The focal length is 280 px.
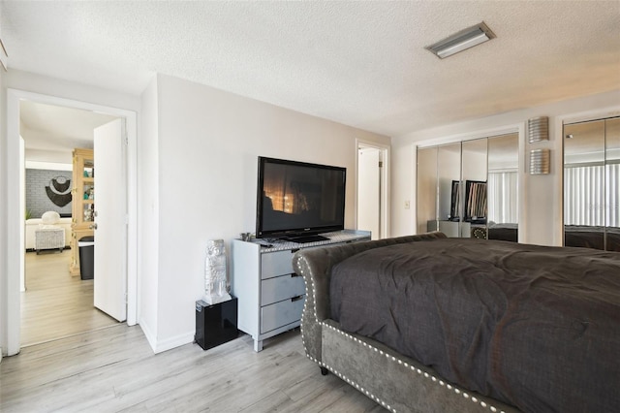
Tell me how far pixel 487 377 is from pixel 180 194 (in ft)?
8.07

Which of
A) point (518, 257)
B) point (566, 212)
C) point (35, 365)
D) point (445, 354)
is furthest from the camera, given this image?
point (566, 212)

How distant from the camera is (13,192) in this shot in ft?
7.50

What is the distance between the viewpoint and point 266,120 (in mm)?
3107

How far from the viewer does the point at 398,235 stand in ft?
15.3

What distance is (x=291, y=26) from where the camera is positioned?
1771 mm

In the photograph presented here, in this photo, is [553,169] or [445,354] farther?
[553,169]

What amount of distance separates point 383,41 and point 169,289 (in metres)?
2.60

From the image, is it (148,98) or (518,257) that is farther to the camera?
(148,98)

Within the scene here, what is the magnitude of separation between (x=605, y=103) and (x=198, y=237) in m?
4.31

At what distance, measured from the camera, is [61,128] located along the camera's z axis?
416 centimetres

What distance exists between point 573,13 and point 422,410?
2364 mm

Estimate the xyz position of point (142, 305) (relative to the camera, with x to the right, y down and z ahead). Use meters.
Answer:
(-1.68, 1.00, 2.81)

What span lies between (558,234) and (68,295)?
239 inches

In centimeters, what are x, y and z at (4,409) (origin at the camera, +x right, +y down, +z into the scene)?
(-184, 122, 168)

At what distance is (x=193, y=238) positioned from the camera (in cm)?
258

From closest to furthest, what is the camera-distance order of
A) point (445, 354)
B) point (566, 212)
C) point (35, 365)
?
point (445, 354) → point (35, 365) → point (566, 212)

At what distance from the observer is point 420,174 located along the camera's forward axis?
442 centimetres

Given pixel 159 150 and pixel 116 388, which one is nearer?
pixel 116 388

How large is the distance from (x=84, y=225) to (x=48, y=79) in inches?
123

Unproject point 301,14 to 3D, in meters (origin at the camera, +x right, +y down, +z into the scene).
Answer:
(-0.05, -1.13, 1.65)

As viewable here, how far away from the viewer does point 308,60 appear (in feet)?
7.23

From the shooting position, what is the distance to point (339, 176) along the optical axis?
3482mm
